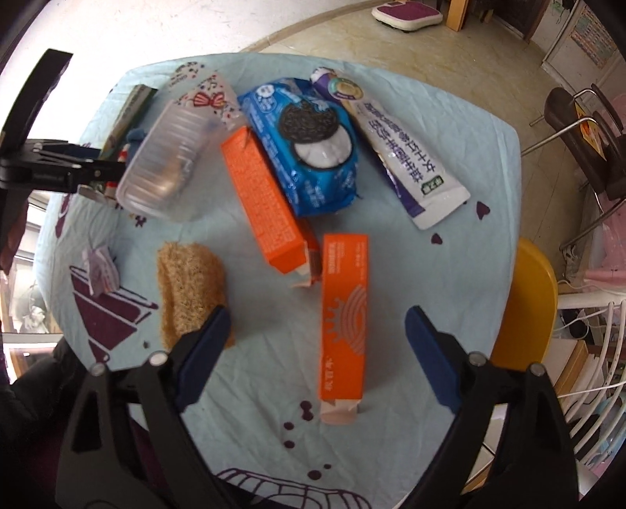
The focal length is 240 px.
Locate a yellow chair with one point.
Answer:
[528, 309]

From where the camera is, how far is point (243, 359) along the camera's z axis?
134 mm

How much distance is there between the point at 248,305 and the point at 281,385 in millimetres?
54

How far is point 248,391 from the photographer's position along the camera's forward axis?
0.13m

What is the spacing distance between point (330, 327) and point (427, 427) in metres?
0.10

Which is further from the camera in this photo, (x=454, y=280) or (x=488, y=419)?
(x=454, y=280)

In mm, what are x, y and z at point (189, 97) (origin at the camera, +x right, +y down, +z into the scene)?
(-101, -119, 144)

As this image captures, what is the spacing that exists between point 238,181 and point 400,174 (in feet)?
0.33

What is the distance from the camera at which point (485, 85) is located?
996mm

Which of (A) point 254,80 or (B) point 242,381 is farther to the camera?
(A) point 254,80

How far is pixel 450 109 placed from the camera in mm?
156

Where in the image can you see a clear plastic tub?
(168, 160)

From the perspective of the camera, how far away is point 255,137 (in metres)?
0.14

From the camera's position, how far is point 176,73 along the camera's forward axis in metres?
0.14

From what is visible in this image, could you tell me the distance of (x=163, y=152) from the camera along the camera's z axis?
11.9cm

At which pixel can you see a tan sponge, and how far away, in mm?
[192,285], 117 mm

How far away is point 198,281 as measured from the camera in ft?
0.39

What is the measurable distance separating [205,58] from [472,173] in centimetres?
29.9

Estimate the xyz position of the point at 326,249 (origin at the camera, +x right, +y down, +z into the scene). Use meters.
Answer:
(0.005, 0.001, 0.123)

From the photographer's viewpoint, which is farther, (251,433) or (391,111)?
(391,111)

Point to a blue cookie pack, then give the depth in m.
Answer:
(309, 144), 0.122 m

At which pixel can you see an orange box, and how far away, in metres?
(344, 313), 0.116 metres
